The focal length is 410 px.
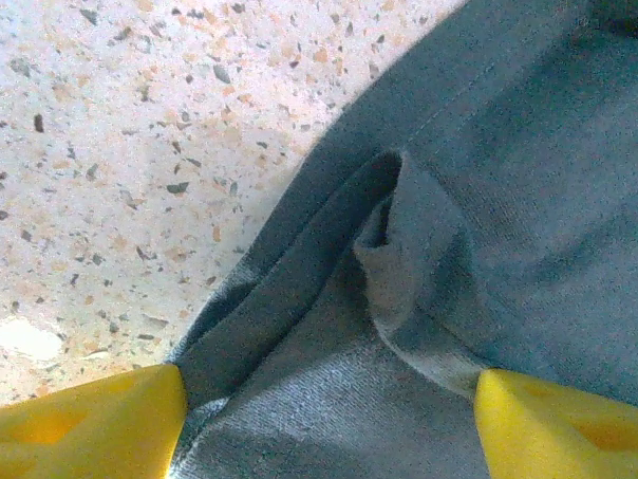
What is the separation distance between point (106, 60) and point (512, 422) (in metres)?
0.105

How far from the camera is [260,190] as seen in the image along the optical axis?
9.2 centimetres

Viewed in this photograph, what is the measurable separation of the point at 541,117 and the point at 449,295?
5.1 centimetres

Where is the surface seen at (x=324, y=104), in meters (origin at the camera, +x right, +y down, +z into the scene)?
(0.001, -0.030, 0.093)

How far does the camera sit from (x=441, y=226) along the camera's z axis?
10.0cm

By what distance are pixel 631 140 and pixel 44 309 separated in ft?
0.485

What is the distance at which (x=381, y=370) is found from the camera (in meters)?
0.101

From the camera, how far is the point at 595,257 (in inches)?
4.37

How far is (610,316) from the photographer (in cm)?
11.5

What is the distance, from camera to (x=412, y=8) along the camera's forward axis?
0.094m

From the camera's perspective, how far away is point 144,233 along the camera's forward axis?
3.47 inches

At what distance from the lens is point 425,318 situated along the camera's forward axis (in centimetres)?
10.1

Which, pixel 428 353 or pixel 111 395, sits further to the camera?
pixel 428 353

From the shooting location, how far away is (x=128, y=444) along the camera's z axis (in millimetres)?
72

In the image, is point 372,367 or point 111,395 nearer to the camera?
point 111,395

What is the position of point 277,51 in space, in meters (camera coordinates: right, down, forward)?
(-0.009, -0.041, 0.088)

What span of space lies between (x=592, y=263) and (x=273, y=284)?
0.087 meters

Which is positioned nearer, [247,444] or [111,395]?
[111,395]

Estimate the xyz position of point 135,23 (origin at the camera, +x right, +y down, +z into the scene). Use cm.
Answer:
(-3.7, -4.3, 8.2)

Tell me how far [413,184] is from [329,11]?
43mm

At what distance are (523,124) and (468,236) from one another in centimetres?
3.2
